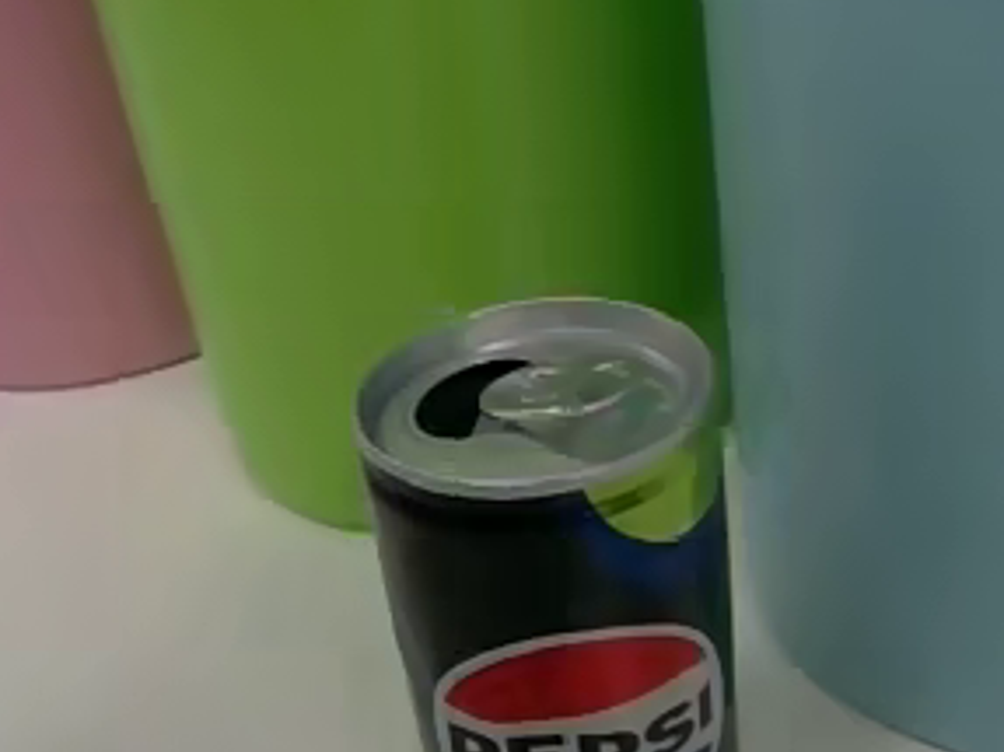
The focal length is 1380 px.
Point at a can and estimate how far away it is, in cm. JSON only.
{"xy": [547, 533], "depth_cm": 18.1}
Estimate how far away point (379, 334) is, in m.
0.316
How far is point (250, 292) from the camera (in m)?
0.328
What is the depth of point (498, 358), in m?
0.204
